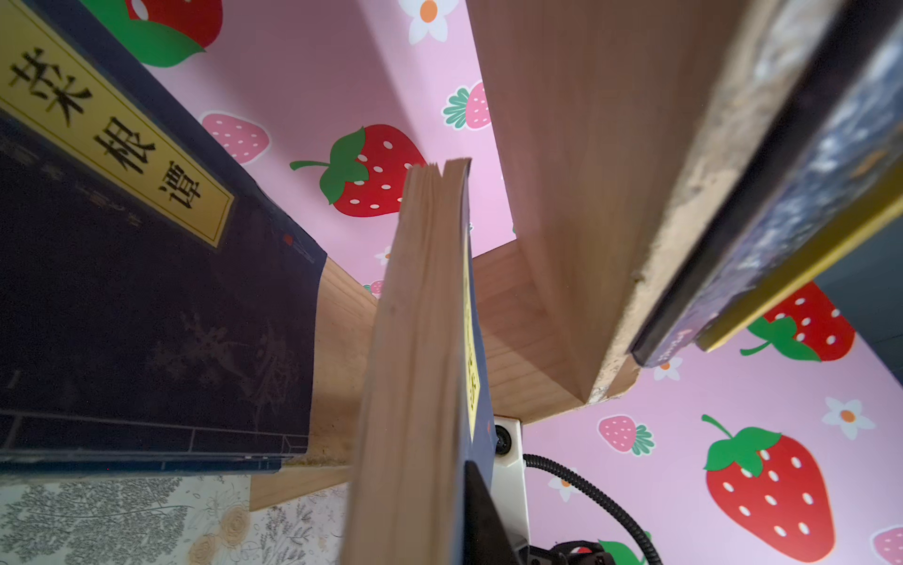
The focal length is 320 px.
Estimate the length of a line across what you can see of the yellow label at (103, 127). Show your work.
Actual size ≈ 2.9 cm
Opposite edges: (76, 158), (128, 101)
Size in the image = √((128 − 76)² + (158 − 101)²) = 77 px
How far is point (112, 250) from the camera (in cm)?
11.7
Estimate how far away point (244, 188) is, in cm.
17.5
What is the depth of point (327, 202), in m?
0.51
